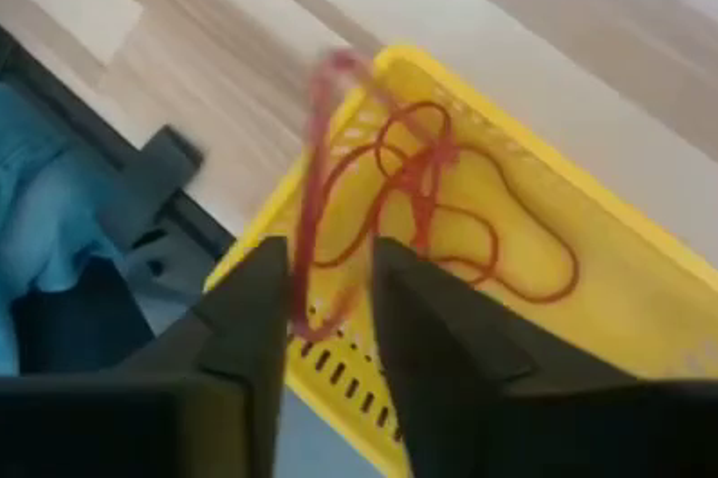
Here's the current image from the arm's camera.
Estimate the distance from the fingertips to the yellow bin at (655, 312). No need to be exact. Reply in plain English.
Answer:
Distance from the claw tips to the yellow bin is estimated at 6 in.
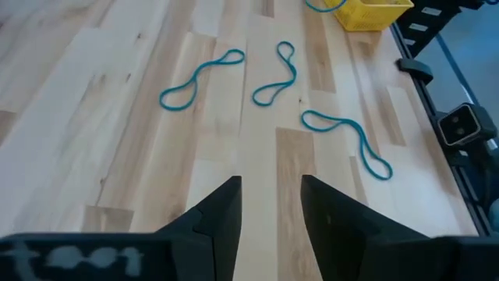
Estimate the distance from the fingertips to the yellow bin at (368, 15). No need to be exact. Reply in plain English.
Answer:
Distance from the claw tips to the yellow bin is estimated at 17 in.
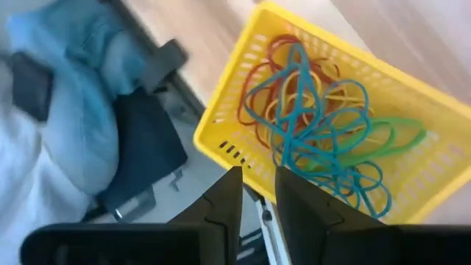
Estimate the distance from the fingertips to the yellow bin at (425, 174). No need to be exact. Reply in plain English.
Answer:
Distance from the claw tips to the yellow bin is estimated at 5 in.
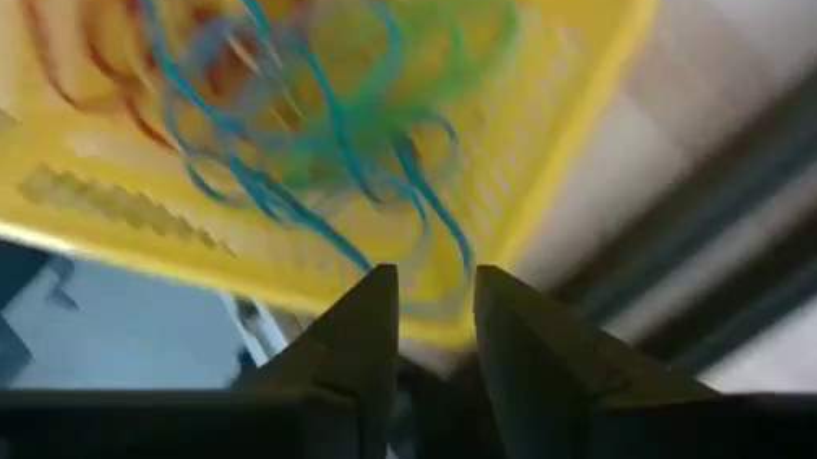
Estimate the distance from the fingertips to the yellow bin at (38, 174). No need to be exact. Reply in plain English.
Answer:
Distance from the claw tips to the yellow bin is estimated at 5 in.
